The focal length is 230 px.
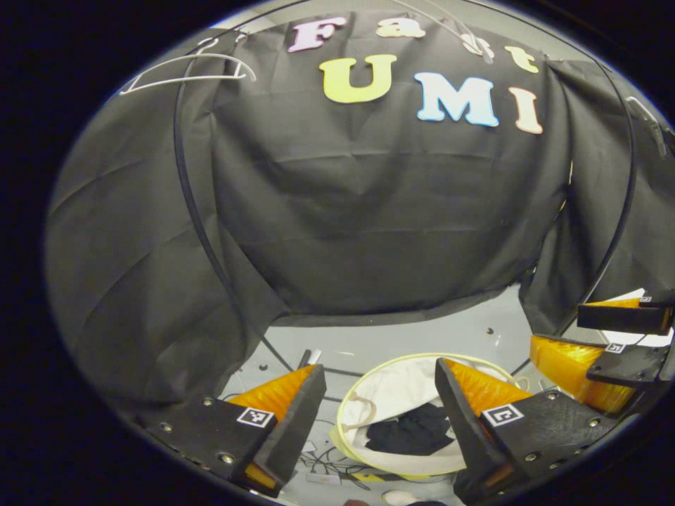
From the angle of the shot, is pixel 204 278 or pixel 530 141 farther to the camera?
pixel 204 278

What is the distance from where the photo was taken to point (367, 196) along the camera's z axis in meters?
0.787

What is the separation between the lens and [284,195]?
0.843 m

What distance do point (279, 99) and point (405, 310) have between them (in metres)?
1.227

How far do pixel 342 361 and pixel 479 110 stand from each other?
54.25 inches

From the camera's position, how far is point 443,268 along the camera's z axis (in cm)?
85.9

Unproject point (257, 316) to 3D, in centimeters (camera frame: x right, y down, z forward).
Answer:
(-44.5, 38.3, 113.0)

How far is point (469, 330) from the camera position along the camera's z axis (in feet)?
3.249

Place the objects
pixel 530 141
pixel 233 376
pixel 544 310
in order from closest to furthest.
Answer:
pixel 530 141 < pixel 544 310 < pixel 233 376

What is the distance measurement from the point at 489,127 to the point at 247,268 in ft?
3.999

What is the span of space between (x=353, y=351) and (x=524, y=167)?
121.9cm

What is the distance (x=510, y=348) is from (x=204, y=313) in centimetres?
156.6

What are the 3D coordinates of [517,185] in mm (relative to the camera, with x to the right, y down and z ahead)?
(666, -301, 613)

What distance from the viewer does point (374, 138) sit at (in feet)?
2.226

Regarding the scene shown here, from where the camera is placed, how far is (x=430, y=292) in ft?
3.143

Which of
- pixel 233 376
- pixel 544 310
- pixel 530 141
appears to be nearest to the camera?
pixel 530 141

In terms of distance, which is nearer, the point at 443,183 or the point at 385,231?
the point at 443,183

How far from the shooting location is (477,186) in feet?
2.174

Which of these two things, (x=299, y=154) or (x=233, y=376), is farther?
(x=233, y=376)

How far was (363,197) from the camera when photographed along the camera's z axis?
0.791m

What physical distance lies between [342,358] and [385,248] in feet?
2.184

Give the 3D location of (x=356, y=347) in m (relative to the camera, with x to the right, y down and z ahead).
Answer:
(0.082, 0.545, 1.050)

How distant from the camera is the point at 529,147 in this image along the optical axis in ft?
1.708
